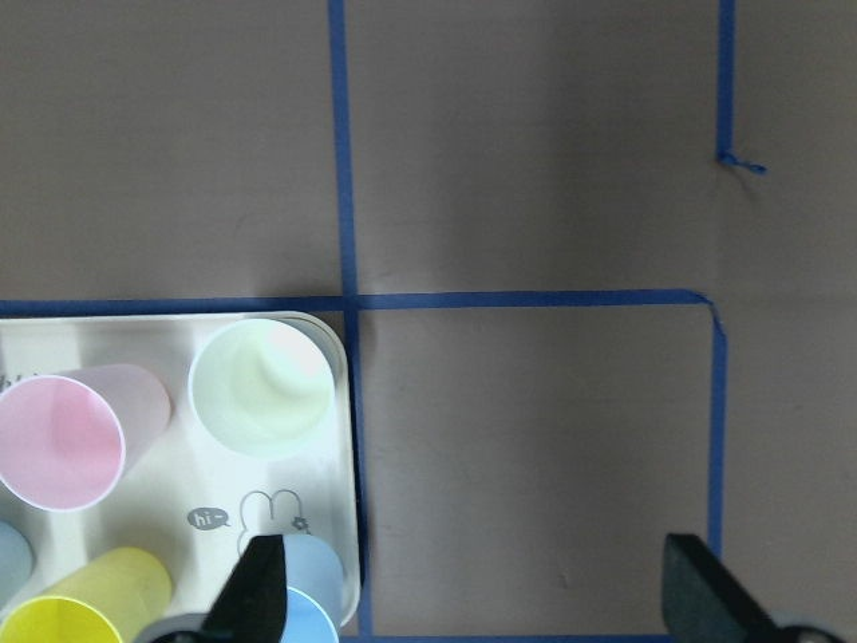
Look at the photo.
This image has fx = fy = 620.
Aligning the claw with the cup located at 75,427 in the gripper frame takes 9.3 inches left and 1.3 inches down.
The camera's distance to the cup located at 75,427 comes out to 15.2 inches.
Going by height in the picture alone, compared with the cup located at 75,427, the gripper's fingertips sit lower.
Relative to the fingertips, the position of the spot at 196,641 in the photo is lower.
